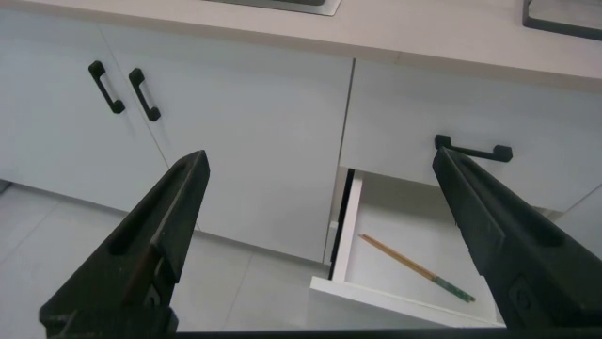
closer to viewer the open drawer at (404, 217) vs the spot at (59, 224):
The open drawer at (404, 217).
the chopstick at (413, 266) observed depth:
59.4 centimeters.
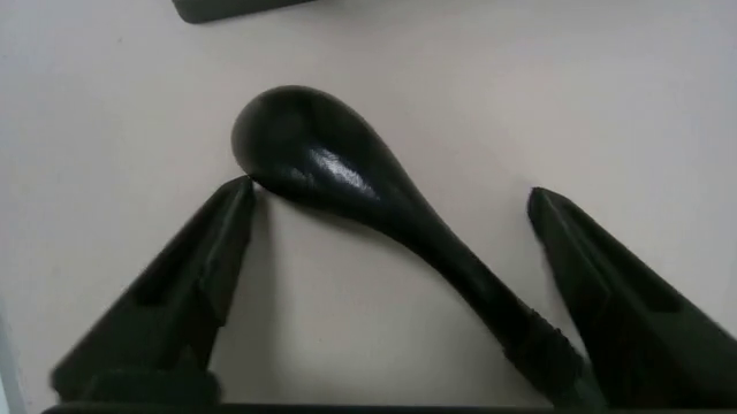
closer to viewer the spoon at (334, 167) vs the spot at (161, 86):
The spoon at (334, 167).
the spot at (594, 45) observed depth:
15.3 centimeters.
